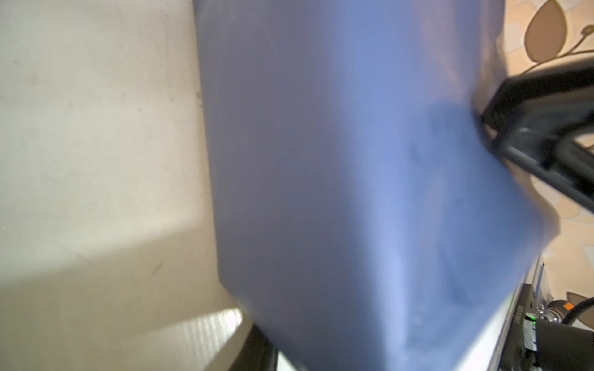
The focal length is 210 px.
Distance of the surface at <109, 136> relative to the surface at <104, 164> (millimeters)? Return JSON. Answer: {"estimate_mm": 10}
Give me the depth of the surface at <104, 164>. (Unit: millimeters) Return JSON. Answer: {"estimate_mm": 70}
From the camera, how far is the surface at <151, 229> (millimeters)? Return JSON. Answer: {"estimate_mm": 77}
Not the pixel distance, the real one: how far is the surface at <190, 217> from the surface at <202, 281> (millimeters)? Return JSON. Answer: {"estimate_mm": 26}
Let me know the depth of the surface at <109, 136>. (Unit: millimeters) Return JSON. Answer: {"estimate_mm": 72}
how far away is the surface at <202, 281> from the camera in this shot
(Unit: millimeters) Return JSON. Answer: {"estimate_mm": 86}
